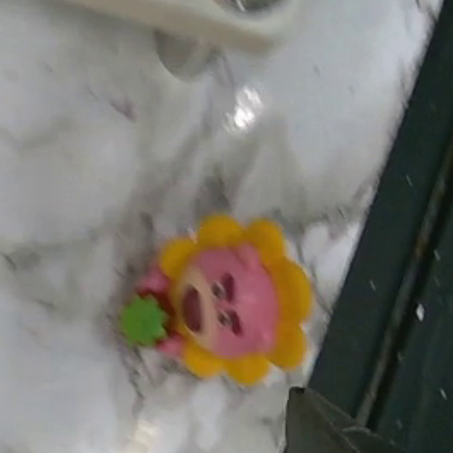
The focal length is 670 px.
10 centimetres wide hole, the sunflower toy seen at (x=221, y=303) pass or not yes
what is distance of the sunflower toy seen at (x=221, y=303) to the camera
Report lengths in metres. 0.21 metres from the camera.
